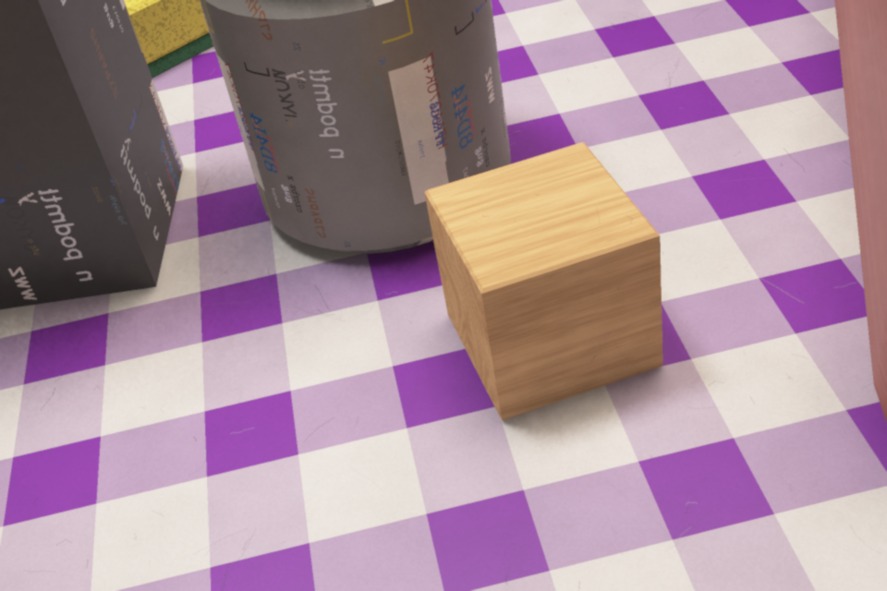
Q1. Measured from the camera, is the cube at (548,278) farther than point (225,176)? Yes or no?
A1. No

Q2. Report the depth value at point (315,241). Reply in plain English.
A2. I'd estimate 33.7 cm.

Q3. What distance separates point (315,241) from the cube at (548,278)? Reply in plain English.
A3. approx 10.3 cm

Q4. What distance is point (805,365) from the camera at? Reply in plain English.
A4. 28.1 cm.

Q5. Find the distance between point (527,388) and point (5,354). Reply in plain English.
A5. Estimated: 16.1 cm.

